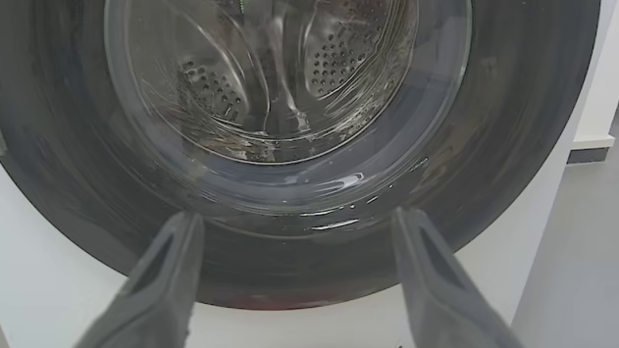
> Which is at less depth: the surface at 268,316 or the surface at 360,273?
[A] the surface at 360,273
[B] the surface at 268,316
[A] the surface at 360,273
> How far is the surface at 252,339 from the surface at 305,156?
[A] 468mm
[B] 226mm
[C] 325mm
[D] 673mm
[B] 226mm
> distance camera the surface at 252,339
[A] 882mm
[B] 352mm
[C] 557mm
[D] 1397mm
[C] 557mm
> If you measured from the camera, would the surface at 305,156 or the surface at 344,13 be closer?
[A] the surface at 344,13
[B] the surface at 305,156
[A] the surface at 344,13
> Based on this photo, what's the distance between the surface at 268,316 and the surface at 360,273?
[A] 259mm
[B] 136mm
[C] 496mm
[D] 949mm
[B] 136mm
> How far off is the surface at 136,169 from whoever took this picture?
[A] 130mm
[B] 236mm
[C] 427mm
[C] 427mm
